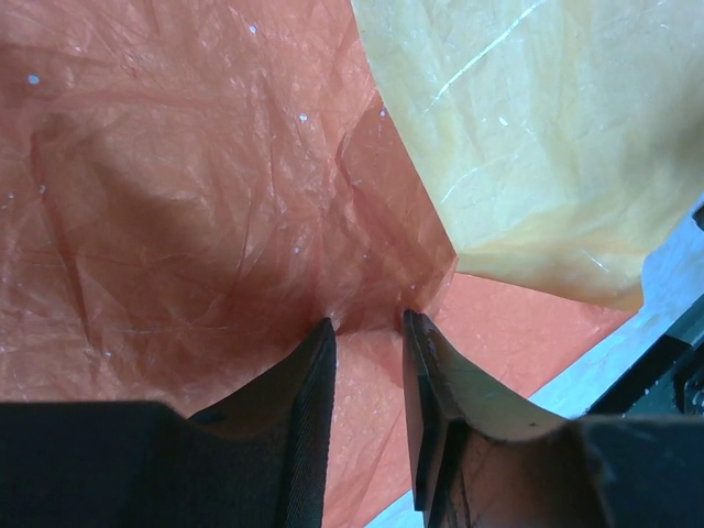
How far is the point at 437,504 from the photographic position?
9.2 centimetres

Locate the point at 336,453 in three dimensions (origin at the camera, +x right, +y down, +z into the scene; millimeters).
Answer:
(-6, 72, 180)

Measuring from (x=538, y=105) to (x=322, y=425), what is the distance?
5.05 inches

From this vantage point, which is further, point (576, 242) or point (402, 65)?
point (576, 242)

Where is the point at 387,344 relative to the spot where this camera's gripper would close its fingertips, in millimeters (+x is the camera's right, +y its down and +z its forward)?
(6, 9, 17)

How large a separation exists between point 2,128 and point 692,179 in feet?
0.870

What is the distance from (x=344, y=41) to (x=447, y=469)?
0.323ft

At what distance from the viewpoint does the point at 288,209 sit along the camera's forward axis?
12.7 centimetres

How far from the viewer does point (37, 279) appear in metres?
0.109

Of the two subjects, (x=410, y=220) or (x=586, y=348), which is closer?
(x=410, y=220)

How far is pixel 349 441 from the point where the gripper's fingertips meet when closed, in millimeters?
59

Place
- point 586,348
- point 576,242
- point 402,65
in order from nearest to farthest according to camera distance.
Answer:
point 402,65 < point 576,242 < point 586,348

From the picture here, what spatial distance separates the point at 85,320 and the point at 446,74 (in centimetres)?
11.7

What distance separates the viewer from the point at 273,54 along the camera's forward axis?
10.8 centimetres

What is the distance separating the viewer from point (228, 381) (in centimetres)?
14.5

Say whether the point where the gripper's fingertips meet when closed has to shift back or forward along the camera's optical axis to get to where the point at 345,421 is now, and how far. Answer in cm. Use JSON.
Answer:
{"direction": "forward", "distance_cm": 2.5}

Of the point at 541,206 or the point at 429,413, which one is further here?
the point at 541,206

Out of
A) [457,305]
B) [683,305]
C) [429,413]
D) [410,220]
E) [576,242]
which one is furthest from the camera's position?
[683,305]

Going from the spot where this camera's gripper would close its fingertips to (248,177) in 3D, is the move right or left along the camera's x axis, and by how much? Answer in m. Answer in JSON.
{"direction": "left", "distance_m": 0.033}

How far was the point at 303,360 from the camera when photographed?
0.105m

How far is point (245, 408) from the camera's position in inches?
3.10

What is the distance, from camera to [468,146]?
0.152 meters

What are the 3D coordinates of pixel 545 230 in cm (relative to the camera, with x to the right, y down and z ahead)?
(7.9, -1.4, 19.1)

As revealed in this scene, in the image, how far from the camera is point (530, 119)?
0.163 m

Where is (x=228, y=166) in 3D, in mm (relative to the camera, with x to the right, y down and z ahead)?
(-30, -23, 116)

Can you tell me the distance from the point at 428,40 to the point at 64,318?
4.62 inches

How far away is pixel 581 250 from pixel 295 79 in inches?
6.03
